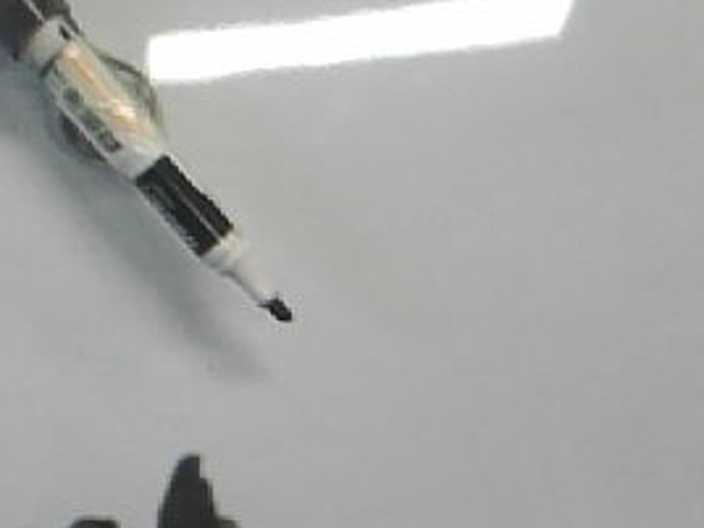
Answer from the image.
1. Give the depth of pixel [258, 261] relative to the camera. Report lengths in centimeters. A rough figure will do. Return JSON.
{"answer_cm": 39}
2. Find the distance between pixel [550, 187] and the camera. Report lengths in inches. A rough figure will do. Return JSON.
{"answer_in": 16}
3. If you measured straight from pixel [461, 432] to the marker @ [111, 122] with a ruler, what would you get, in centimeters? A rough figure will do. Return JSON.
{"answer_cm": 14}
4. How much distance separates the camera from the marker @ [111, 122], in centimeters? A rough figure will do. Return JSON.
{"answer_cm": 35}
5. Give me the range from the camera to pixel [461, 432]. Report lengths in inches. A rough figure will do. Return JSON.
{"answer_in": 16}
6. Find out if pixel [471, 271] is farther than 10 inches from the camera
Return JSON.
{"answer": true}
